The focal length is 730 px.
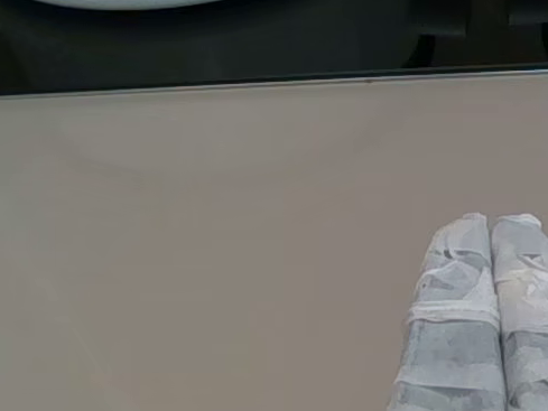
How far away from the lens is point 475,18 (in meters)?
0.422

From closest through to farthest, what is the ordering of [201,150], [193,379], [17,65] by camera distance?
[193,379] → [201,150] → [17,65]

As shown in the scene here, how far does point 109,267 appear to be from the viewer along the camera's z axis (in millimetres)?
333

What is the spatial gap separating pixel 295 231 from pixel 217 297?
4.6 centimetres

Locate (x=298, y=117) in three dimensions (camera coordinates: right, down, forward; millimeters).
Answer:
(14, -45, 384)

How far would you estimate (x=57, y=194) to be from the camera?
1.230 feet

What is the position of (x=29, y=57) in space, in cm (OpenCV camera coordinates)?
(-13.7, -8.4, 47.1)

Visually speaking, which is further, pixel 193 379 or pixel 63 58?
pixel 63 58

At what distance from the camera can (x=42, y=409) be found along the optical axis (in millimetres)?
285

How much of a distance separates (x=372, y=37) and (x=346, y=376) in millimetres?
228

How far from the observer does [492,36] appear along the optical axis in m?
0.407

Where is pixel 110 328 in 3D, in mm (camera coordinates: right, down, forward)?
(-64, 50, 307)

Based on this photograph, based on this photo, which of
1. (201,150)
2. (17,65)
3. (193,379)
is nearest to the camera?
(193,379)

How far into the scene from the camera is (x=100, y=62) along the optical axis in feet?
1.489

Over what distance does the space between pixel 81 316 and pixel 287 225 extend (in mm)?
93

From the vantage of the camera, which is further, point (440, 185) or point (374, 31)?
point (374, 31)

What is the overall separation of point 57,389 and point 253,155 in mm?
142

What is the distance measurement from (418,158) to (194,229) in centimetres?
10.8

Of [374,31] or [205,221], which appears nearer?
[205,221]

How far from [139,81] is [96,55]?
4.4 centimetres

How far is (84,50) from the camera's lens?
1.526ft

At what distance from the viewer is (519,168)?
32.7 cm

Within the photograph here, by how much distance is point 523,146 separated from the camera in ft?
1.107
